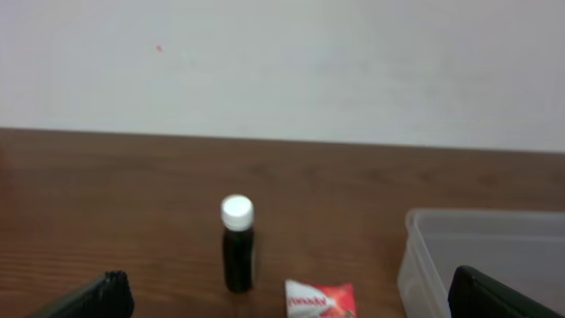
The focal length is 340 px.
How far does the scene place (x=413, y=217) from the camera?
34.1 cm

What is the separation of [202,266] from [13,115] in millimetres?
516

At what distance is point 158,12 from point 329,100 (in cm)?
31.3

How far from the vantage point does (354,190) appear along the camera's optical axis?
20.95 inches

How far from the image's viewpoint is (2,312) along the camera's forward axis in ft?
1.11

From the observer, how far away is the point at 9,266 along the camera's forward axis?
38.4 centimetres

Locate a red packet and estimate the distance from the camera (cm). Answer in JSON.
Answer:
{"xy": [321, 313], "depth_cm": 31.5}

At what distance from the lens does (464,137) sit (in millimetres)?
641

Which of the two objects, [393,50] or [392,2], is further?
[393,50]

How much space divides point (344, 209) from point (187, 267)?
0.23 meters

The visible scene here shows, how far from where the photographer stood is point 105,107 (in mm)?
616

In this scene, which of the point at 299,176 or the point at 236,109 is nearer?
the point at 299,176

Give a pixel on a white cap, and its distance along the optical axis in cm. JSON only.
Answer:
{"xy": [237, 212], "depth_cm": 31.7}

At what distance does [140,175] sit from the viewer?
1.769ft

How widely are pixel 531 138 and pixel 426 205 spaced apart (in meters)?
0.31

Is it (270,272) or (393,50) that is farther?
(393,50)

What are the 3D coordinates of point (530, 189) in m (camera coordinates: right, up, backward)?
(0.411, -0.050, -0.552)

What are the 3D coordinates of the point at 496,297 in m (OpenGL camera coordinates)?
(0.048, -0.031, -0.074)

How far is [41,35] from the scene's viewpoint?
21.46 inches
